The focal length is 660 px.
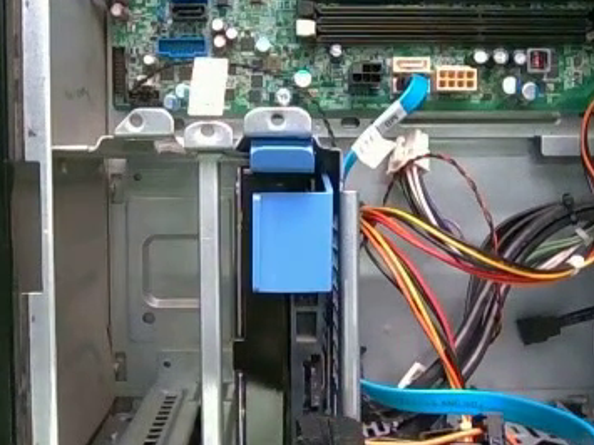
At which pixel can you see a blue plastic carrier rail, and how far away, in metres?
(291, 240), 0.172 metres

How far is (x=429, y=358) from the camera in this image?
13.13 inches

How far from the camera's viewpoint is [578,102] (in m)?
0.311

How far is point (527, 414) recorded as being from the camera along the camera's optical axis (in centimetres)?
20.1

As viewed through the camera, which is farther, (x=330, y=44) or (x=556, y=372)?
(x=556, y=372)

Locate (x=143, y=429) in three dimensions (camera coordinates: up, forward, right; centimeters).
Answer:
(-8.4, 27.2, -6.3)

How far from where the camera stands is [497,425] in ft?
0.583

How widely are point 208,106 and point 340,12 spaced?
91 mm

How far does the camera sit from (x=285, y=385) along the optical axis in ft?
0.589

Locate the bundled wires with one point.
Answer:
[457,256]

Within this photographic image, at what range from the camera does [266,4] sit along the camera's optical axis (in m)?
0.302

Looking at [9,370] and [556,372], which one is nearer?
[9,370]

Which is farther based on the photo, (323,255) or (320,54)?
(320,54)

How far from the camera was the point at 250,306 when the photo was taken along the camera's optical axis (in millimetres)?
177

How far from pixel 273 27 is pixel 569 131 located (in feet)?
0.498

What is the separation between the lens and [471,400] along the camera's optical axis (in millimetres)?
217

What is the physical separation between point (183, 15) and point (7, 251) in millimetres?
175

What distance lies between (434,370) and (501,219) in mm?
99

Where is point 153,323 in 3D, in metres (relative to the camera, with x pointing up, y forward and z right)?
(-0.050, 0.327, -0.071)
